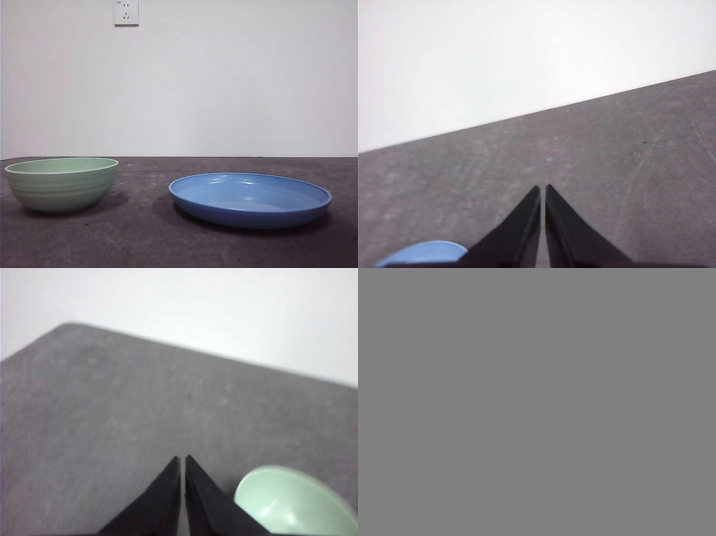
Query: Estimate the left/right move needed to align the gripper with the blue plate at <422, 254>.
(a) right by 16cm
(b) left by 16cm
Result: (b) left by 16cm
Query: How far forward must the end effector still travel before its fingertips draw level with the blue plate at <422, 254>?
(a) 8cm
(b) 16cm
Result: (b) 16cm
